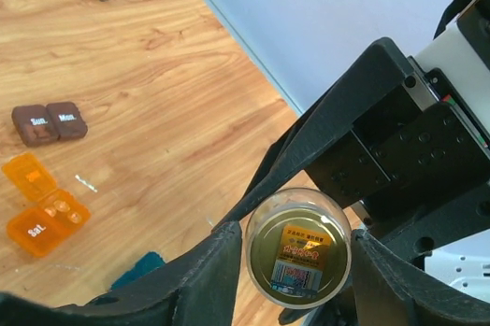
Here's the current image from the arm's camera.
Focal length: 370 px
Would you say the orange case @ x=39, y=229 is less than 0.52 m from the gripper's fingertips?
Answer:
Yes.
